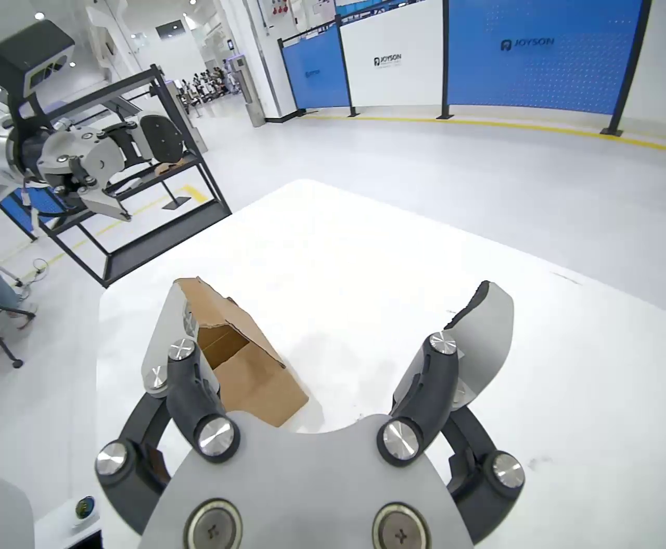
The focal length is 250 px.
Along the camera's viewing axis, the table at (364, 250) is 0.43 m out.
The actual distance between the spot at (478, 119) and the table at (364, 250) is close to 2.83 m.
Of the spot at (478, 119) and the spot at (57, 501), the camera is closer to the spot at (57, 501).
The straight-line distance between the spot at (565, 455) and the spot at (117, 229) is 3.37 m.
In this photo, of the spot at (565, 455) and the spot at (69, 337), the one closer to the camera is the spot at (565, 455).
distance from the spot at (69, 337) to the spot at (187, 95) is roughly 4.78 m
